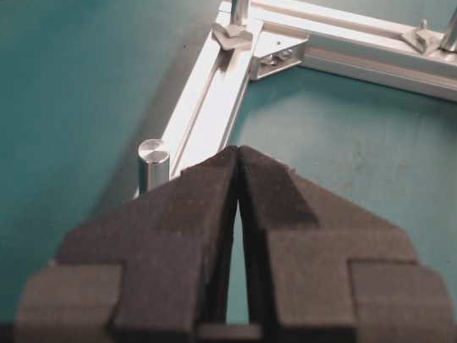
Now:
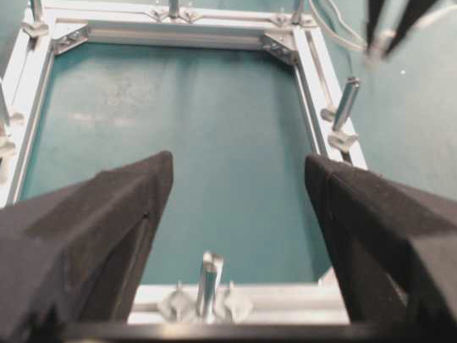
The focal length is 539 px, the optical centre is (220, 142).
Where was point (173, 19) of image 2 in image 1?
[443, 55]
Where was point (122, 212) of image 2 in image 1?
on the gripper
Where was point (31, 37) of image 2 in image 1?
[223, 49]
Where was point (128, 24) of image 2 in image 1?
[371, 49]
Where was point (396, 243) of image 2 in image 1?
on the gripper
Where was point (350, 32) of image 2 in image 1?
out of view
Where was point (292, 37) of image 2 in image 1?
out of view
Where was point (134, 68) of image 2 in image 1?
[370, 123]
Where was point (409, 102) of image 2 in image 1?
out of view
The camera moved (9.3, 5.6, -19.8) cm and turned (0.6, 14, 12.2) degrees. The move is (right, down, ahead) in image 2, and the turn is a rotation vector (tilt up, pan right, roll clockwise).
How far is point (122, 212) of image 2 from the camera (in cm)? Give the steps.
Same point in image 1: it moves with the camera, so can't triangulate
Depth ≈ 11.7 cm
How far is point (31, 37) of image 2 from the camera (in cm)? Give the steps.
Same point in image 1: (223, 49)
Lens distortion: small
Corrected for the turn = (223, 49) rotated by (-0.6, -14, -12.2) degrees = (70, 68)
Parallax in x = 70 - 31 = 39 px
Pixels from centre = 70 - 220 = -150 px
Depth = (focal length · move right - pixels from centre · move ahead) / parallax = (539 · 9.3 - (-150) · (-19.8)) / 39 = (5012.7 - 2970) / 39 = 2042.7 / 39 = 52.4 cm
